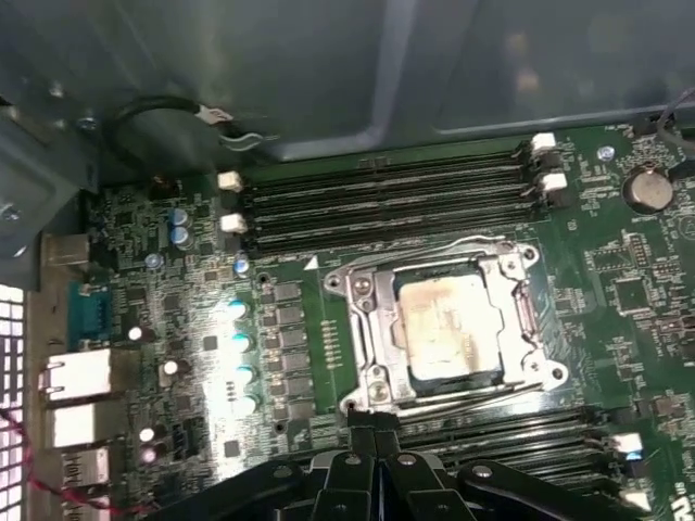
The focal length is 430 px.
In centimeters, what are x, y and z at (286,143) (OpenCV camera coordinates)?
(-2.9, -6.0, 20.8)

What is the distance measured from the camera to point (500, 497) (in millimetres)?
99

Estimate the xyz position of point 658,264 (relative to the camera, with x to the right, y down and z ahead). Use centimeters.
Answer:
(15.3, -0.1, 20.9)

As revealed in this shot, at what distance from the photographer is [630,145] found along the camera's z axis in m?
0.222

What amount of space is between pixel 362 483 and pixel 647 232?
0.646ft

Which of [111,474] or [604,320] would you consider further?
[604,320]

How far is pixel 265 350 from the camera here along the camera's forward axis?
0.196 m

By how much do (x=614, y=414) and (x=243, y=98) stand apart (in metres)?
0.198

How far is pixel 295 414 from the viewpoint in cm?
18.3

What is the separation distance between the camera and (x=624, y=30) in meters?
0.157

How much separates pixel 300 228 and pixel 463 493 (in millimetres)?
134

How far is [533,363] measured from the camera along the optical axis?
0.192 metres

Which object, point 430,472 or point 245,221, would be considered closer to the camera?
point 430,472

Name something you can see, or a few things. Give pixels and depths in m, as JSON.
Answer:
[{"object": "socket", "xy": [440, 326], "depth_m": 0.192}]

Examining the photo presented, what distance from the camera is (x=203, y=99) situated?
6.55 inches

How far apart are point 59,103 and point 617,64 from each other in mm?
215

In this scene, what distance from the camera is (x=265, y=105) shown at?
0.176m

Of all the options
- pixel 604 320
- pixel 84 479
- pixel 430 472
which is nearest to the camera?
pixel 430 472
